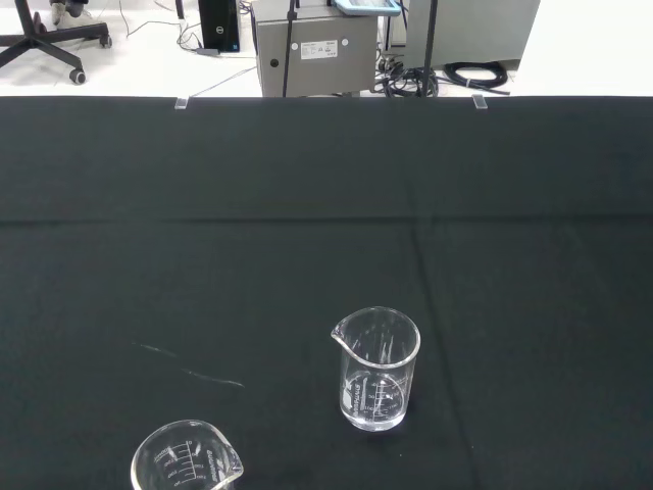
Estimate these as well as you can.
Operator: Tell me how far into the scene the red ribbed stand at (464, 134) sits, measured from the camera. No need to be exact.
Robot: I'd need a view that shows the red ribbed stand, and this one doesn't.
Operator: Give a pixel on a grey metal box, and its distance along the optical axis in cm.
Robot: (315, 45), 207 centimetres
